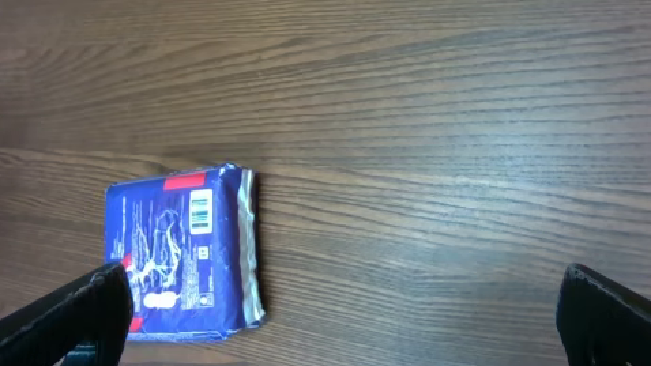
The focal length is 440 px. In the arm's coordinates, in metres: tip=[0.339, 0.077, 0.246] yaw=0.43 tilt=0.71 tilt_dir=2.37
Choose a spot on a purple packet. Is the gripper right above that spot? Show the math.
Purple packet: at (180, 215)
Going straight down, the gripper lands at: (443, 246)
Gap right in the image ≈ -0.196 m
Gap up in the image ≈ 0.022 m
Image right, in the arm's axes = (cos(yaw), sin(yaw)) = (cos(0.43), sin(0.43)) = (0.909, 0.417)
Image up, in the arm's axes = (-sin(yaw), cos(yaw)) = (-0.417, 0.909)
Move = gap right × image right + gap up × image up = -0.196 × (0.909, 0.417) + 0.022 × (-0.417, 0.909) = (-0.187, -0.062) m
New position = tip + move = (0.339, 0.077) + (-0.187, -0.062) = (0.152, 0.015) m
Length of the move = √((-0.187)² + (-0.062)²) = 0.197 m
Lined up (within 0.02 m)? 0.197 ≥ 0.02, so no
